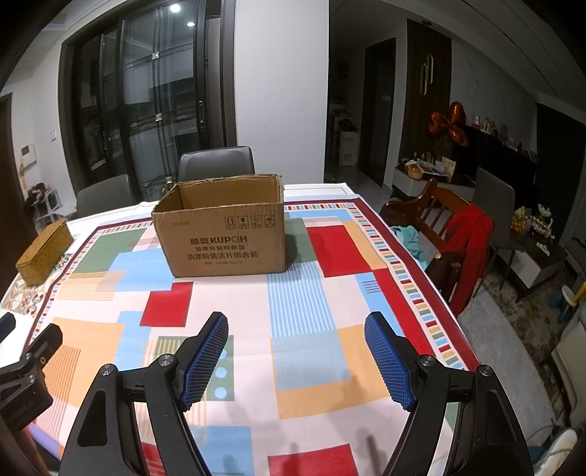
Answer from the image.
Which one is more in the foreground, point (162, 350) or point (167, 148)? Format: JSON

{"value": "point (162, 350)"}

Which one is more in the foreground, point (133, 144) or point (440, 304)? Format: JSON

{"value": "point (440, 304)"}

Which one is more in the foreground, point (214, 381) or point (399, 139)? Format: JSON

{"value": "point (214, 381)"}

